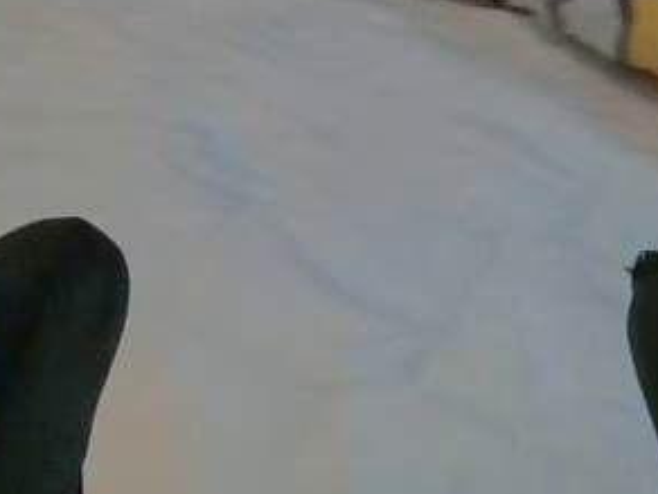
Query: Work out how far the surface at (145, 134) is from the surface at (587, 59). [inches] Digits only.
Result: 9.3
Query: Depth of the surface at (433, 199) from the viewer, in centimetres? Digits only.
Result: 41.6
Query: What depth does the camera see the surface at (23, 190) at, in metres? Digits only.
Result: 0.427
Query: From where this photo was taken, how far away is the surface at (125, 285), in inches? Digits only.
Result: 4.1
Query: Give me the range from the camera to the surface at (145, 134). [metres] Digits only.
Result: 0.459
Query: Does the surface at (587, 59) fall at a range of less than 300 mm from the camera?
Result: no
